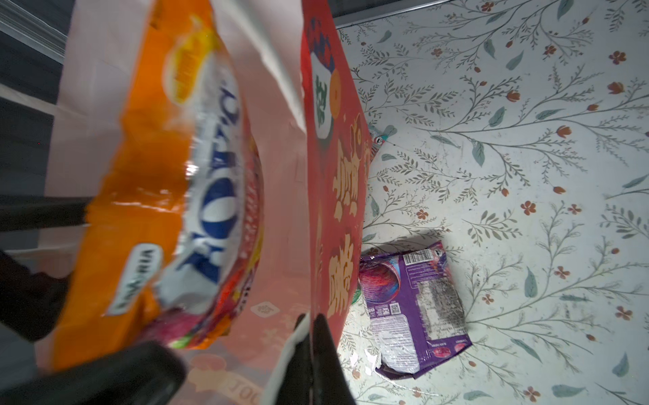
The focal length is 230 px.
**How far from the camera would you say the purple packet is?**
~11.4 in

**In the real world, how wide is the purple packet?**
~4.5 in

